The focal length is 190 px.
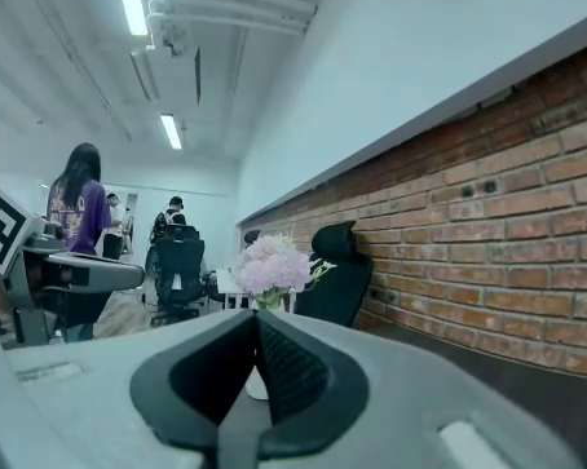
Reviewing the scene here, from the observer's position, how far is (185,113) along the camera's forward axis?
250.7 centimetres

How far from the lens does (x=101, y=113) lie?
7.293 feet

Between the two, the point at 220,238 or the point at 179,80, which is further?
the point at 220,238

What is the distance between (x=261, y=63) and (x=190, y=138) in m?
2.487

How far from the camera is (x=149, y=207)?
3.626 meters

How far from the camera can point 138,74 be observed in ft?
4.450

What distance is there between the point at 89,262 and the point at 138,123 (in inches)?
181.34

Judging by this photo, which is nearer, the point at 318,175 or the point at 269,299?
the point at 269,299

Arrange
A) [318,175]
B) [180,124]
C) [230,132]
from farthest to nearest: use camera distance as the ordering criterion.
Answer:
[230,132] → [180,124] → [318,175]

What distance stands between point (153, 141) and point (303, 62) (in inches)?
161.56

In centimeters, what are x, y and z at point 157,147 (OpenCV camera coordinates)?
(-313.7, -199.1, 356.6)

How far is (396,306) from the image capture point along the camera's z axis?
0.739m

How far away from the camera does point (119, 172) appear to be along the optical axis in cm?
321.5

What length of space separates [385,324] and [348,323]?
0.145 meters

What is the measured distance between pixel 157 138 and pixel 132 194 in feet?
4.657

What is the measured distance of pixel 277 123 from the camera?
1.859 metres

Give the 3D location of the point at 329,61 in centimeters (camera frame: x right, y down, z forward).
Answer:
(25.9, -102.1, 92.3)

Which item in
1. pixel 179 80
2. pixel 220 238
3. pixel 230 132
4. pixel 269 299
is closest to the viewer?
pixel 269 299

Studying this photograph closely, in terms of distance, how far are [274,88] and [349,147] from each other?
186.6cm

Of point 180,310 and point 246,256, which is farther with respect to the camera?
point 180,310

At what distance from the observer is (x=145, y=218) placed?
359.9cm

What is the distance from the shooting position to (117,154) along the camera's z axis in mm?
3130

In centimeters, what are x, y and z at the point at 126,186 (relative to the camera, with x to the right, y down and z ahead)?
(-373.0, -100.5, 331.8)
